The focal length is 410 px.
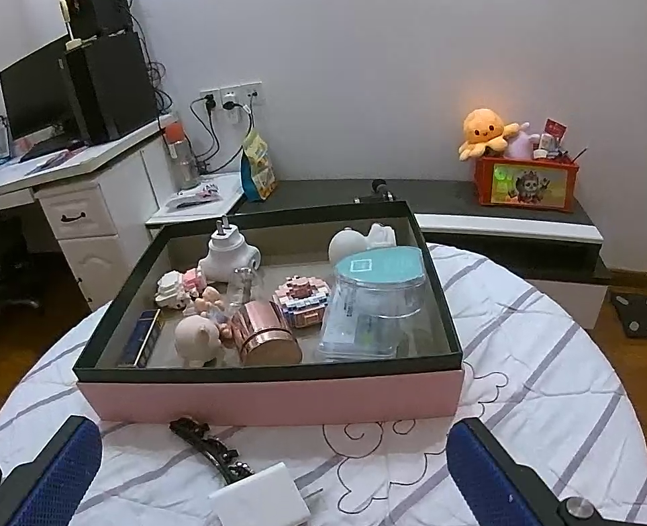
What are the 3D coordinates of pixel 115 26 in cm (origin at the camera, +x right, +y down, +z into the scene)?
(-68.6, -85.2, 114.2)

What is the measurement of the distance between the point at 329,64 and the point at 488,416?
1.309 m

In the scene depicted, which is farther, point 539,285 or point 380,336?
point 539,285

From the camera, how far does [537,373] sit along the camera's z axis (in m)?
0.287

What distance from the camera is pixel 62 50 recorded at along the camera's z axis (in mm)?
1225

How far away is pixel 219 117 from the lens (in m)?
1.465

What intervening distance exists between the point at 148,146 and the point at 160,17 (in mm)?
526

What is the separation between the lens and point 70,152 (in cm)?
128.1

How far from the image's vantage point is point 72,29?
3.445 feet

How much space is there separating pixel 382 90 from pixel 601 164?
2.780 feet

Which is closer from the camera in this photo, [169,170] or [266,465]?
[266,465]

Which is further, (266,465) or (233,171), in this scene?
(233,171)

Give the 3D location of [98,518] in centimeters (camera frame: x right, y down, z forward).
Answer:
(-14.8, 17.1, 20.9)

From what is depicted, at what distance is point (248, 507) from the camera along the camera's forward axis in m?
0.200

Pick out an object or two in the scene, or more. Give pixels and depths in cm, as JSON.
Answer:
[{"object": "pink box", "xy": [272, 397], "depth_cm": 26.2}, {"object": "black hair clip", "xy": [206, 441], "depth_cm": 26.1}, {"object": "copper cup", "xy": [266, 337], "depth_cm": 29.0}, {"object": "white charger", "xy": [262, 504], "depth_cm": 20.2}, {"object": "teal lid", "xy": [377, 281], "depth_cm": 29.6}]

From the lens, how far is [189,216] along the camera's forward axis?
1.303 metres

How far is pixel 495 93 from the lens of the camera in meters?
1.239

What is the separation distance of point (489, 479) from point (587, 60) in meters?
1.531
